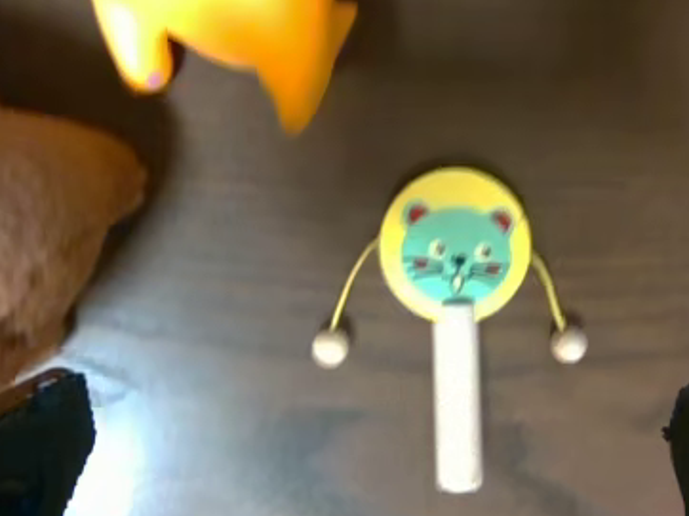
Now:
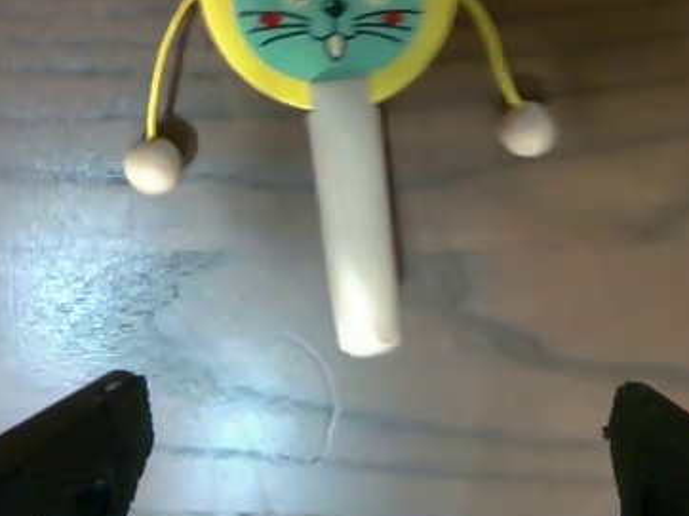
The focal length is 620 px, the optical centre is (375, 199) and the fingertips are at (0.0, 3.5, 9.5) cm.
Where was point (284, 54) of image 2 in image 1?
[427, 285]
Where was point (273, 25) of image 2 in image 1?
[421, 267]
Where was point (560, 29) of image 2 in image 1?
[589, 282]
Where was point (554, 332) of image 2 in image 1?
[586, 492]
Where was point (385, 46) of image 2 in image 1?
[486, 285]
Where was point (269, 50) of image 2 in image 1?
[419, 282]
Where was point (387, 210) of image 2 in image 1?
[479, 390]
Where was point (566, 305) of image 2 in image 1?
[593, 472]
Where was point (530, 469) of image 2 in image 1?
out of view
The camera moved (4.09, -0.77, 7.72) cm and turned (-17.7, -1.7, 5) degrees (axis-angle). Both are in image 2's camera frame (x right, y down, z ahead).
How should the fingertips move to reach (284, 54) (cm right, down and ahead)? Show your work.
Match in image 1: (427, 285)
Lens distortion: small
Corrected for the turn = (427, 285) rotated by (17.7, 1.7, -5) degrees = (445, 86)
Disparity in x = 445 − 284 = 161 px
Pixels from centre = 445 − 375 = 70 px
Depth = (focal length × move right − pixels from centre × move ahead) ÷ disparity = (620 × 4.09 − 70 × 7.72) ÷ 161 = (2535.8 − 540.4) ÷ 161 = 1995.4 ÷ 161 = 12.4 cm
Right of the camera = (x − centre x) × depth ÷ focal length = (284 − 375) × 12.4 ÷ 620 = -1.8 cm
Down from the camera = (y − centre y) × depth ÷ focal length = (54 − 199) × 12.4 ÷ 620 = -2.9 cm
From the fingertips = (right, down, depth) − fingertips = (-1.8, -2.9, 12.4) − (0.0, 3.5, 9.5) = (-1.8, -6.4, 2.9) cm
Between the fingers? no
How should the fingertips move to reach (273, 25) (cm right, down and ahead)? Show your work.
Match in image 1: (421, 267)
Lens distortion: small
Corrected for the turn = (421, 267) rotated by (17.7, 1.7, -5) degrees = (438, 68)
Disparity in x = 438 − 273 = 165 px
Pixels from centre = 438 − 375 = 63 px
Depth = (focal length × move right − pixels from centre × move ahead) ÷ disparity = (620 × 4.09 − 63 × 7.72) ÷ 165 = (2535.8 − 486.36) ÷ 165 = 2049.44 ÷ 165 = 12.4 cm
Right of the camera = (x − centre x) × depth ÷ focal length = (273 − 375) × 12.4 ÷ 620 = -2.0 cm
Down from the camera = (y − centre y) × depth ÷ focal length = (25 − 199) × 12.4 ÷ 620 = -3.5 cm
From the fingertips = (right, down, depth) − fingertips = (-2.0, -3.5, 12.4) − (0.0, 3.5, 9.5) = (-2.0, -7.0, 2.9) cm
Between the fingers? no
